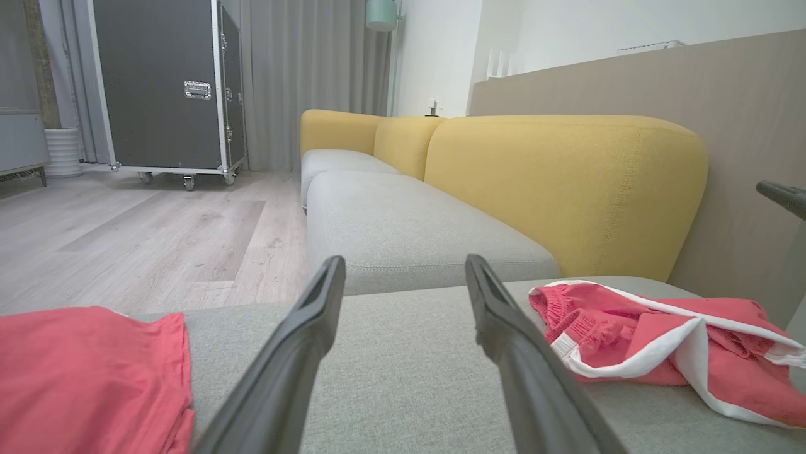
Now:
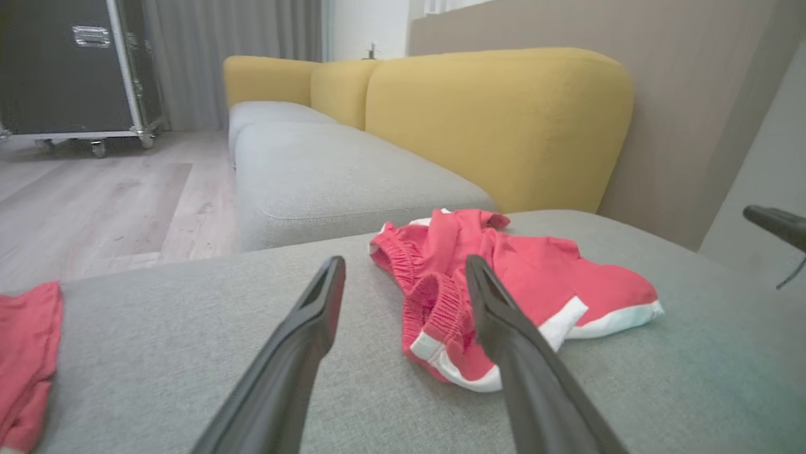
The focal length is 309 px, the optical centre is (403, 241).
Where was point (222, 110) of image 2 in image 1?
[295, 155]
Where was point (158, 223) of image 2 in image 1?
[234, 254]
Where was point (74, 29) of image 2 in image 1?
[185, 83]
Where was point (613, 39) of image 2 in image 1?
[684, 107]
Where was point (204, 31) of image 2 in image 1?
[287, 88]
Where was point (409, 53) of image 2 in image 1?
[471, 112]
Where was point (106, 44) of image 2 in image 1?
[208, 96]
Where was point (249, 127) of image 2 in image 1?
[322, 174]
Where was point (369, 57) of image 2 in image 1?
[431, 113]
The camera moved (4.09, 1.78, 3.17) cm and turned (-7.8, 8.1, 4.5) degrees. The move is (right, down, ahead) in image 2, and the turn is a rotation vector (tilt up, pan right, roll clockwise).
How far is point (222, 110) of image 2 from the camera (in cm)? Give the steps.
Match in image 1: (295, 155)
Lens distortion: small
With the camera's turn undone = (295, 155) rotated by (7.8, -8.1, -4.5) degrees = (227, 112)
Parallax in x = 227 - 222 = 5 px, too small to triangulate
Depth ~ 291.9 cm
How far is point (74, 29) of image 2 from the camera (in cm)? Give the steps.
Match in image 1: (185, 83)
Lens distortion: too large to triangulate
Depth ~ 154.4 cm
